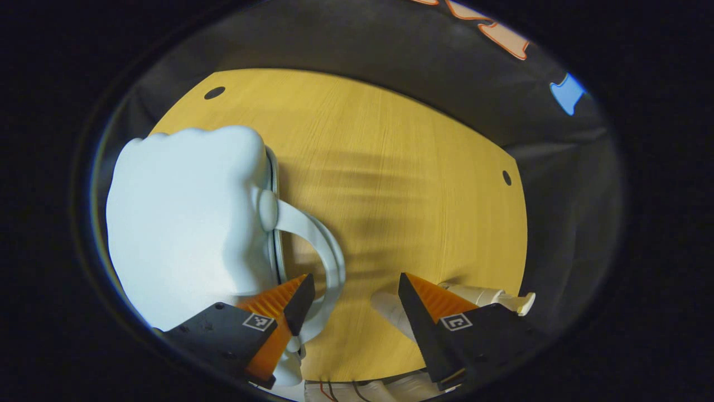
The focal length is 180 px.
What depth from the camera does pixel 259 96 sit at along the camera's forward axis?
253 mm

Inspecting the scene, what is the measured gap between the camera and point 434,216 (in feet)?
0.95

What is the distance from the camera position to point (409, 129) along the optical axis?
33.0 cm

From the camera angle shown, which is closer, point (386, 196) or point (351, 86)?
point (386, 196)

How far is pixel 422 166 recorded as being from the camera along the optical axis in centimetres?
31.2

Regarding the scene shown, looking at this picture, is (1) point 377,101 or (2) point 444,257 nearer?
(2) point 444,257

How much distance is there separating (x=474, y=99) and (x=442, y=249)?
411 mm

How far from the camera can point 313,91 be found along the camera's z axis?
0.947 feet

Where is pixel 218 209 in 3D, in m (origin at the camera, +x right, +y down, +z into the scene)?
(-0.090, 0.003, 0.091)

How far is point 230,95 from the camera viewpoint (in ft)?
0.78

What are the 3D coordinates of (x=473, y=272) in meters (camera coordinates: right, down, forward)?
(0.237, 0.155, 0.285)

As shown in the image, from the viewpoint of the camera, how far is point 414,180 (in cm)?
29.7

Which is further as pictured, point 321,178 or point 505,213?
point 505,213

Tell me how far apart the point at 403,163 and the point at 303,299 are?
0.907 feet

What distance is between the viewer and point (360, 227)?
244mm

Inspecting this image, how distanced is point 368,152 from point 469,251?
0.953ft

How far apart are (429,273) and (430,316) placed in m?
0.20

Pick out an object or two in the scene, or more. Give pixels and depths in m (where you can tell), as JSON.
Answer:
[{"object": "white tube", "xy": [387, 308]}, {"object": "wooden table", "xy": [401, 167], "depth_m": 0.296}, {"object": "white pump bottle", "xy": [491, 296]}]
